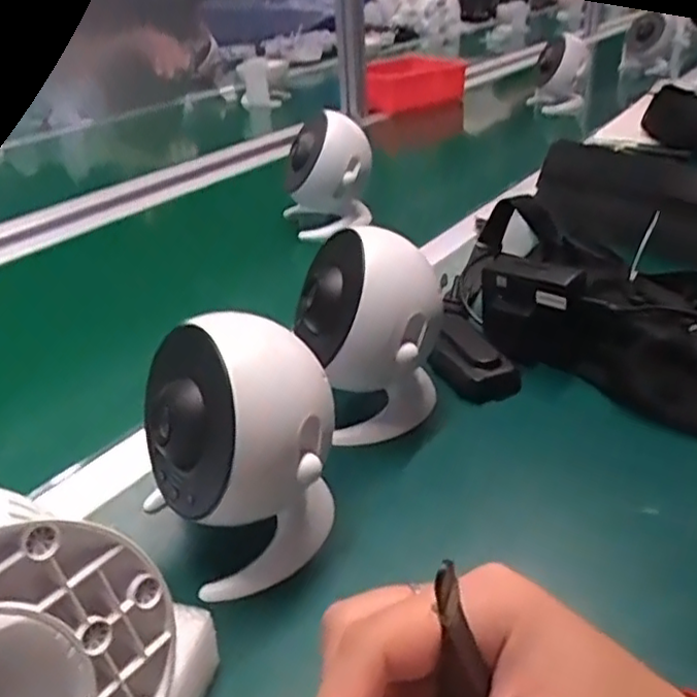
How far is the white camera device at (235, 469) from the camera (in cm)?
38.4
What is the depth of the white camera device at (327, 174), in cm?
85.5
